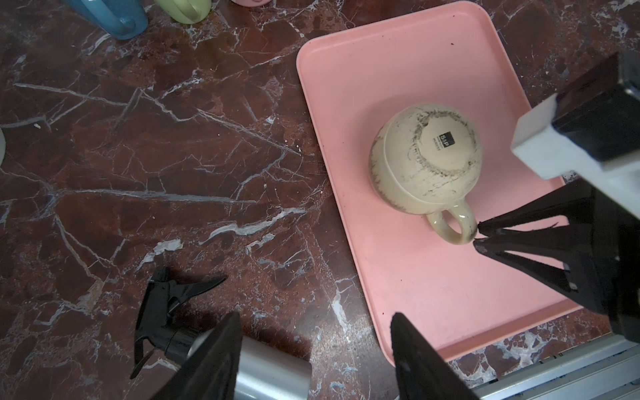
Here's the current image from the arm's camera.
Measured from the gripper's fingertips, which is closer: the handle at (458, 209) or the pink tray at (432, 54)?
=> the handle
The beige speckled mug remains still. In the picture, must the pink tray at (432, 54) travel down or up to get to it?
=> down
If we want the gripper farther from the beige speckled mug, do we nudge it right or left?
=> left
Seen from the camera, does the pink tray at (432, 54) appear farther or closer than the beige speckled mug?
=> farther
